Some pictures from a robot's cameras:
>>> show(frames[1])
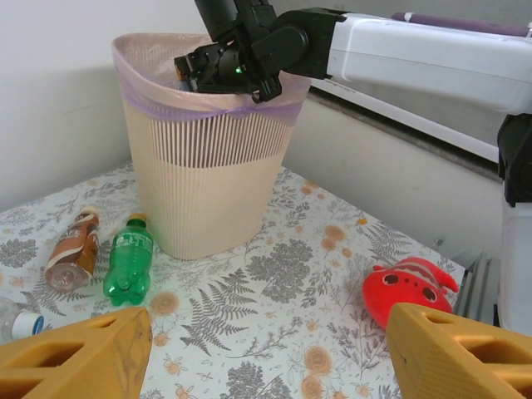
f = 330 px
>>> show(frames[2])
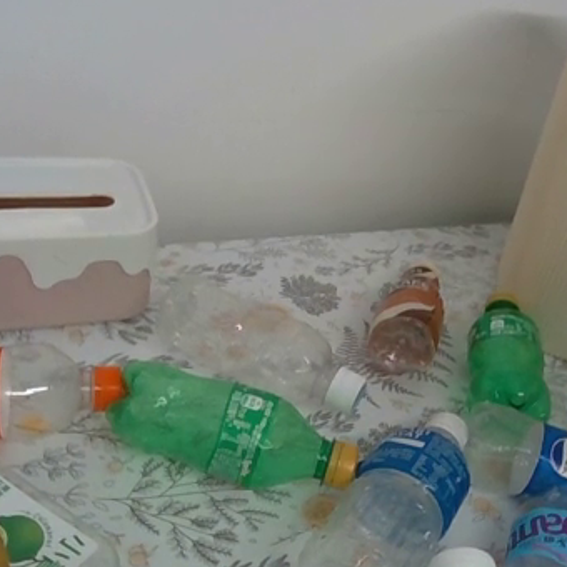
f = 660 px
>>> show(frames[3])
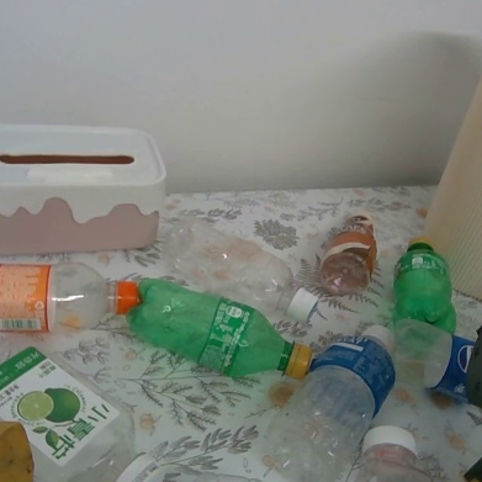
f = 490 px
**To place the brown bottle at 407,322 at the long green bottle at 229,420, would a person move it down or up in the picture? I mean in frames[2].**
down

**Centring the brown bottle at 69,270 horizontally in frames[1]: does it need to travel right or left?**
right

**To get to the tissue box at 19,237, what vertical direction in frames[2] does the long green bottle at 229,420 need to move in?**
up

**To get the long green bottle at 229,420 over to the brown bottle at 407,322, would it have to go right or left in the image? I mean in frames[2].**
right

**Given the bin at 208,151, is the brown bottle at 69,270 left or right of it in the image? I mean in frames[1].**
left

